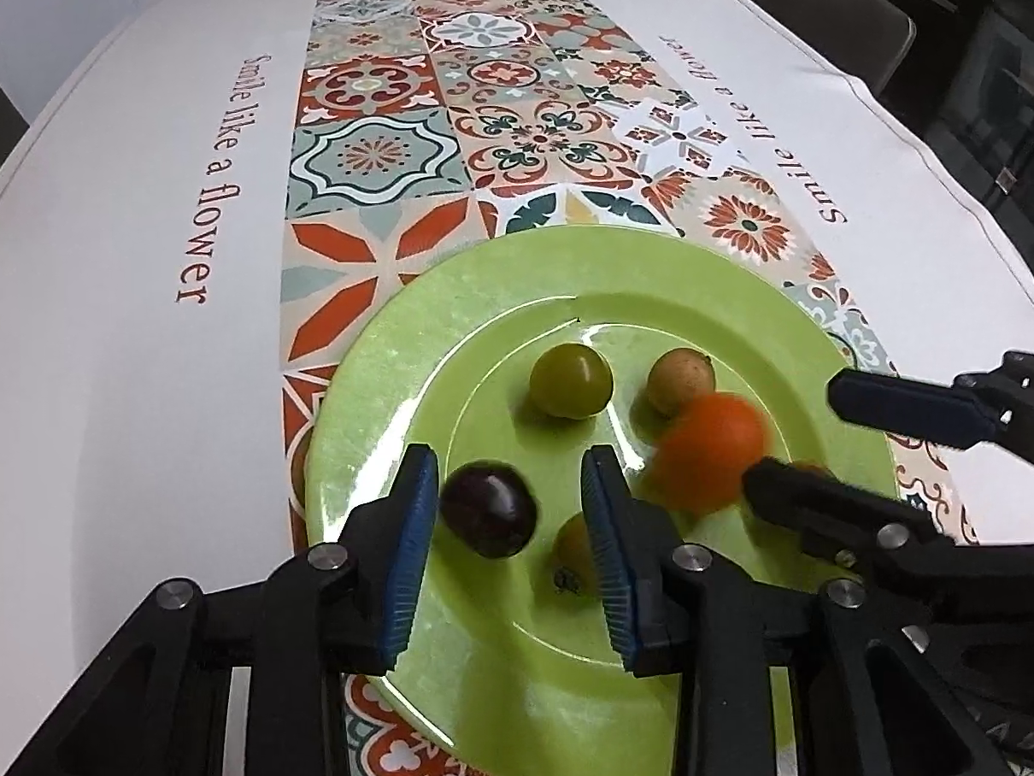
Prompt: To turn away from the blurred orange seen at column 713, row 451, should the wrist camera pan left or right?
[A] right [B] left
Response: [B]

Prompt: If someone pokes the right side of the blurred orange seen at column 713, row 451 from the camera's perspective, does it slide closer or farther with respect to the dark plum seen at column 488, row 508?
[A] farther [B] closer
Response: [B]

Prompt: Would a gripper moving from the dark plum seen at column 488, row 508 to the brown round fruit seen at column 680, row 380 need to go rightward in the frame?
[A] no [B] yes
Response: [B]

